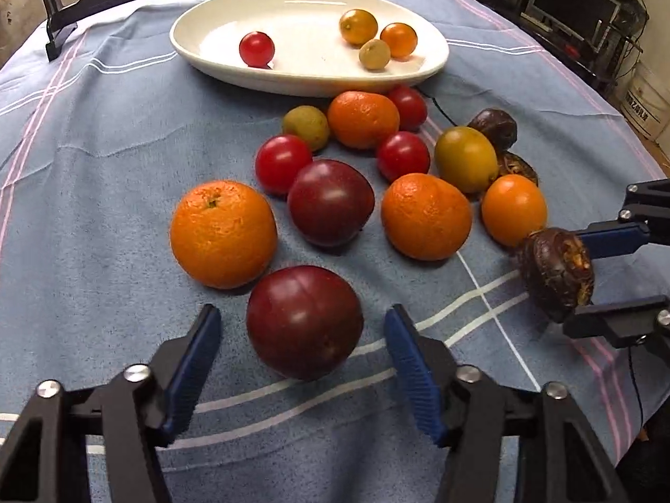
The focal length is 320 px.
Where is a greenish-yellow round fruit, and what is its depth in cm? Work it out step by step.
Position in the image: (307, 123)
Edges: (287, 112), (328, 138)
Apparent span = sqrt((328 - 287)^2 + (138 - 112)^2) = 49 px
True span ≈ 2.8 cm
Depth = focal length * true span / apparent span = 320 * 2.8 / 49 = 18.3 cm
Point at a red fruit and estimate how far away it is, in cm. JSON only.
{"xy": [403, 154], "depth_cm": 15.9}
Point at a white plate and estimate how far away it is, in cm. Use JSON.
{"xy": [313, 62], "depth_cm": 24.5}
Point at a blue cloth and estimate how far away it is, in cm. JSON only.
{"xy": [38, 267], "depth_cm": 13.2}
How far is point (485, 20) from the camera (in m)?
0.41
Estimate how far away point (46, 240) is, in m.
0.14
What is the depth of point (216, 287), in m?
0.12
